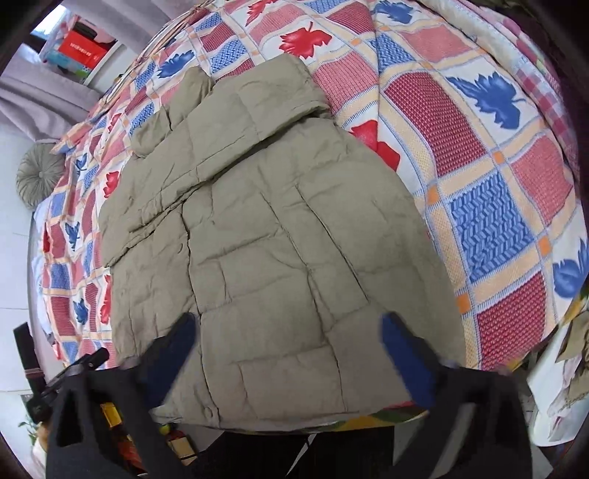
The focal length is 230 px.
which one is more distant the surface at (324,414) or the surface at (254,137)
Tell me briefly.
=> Looks like the surface at (254,137).
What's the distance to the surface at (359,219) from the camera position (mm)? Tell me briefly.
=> Depth: 207 mm.
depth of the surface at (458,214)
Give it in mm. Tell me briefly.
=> The surface at (458,214) sits about 186 mm away.
